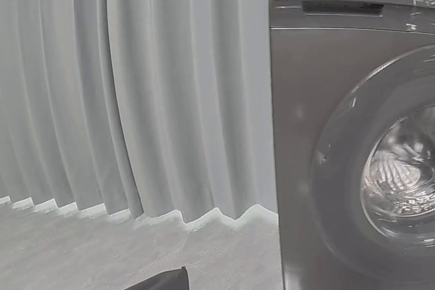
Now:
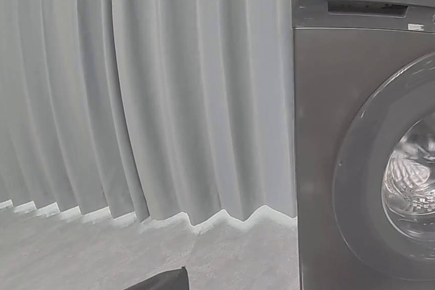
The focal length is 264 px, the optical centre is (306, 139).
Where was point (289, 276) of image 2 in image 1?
[277, 275]
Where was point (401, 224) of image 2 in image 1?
[381, 225]
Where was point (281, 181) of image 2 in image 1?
[273, 180]
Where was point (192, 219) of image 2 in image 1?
[185, 216]
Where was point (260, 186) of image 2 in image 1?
[252, 185]
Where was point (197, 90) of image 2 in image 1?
[190, 89]
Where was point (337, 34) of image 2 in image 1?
[313, 34]
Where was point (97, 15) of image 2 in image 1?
[93, 16]
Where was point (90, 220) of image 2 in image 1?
[86, 216]
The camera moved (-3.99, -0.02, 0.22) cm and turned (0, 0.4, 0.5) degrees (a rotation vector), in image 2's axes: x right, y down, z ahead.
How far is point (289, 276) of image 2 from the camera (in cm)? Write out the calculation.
Match in image 1: (277, 275)
Lens distortion: too large to triangulate
Estimated depth: about 80.7 cm
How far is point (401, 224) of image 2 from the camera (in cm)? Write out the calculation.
Match in image 1: (381, 225)
Lens distortion: too large to triangulate
Estimated depth: about 51.2 cm
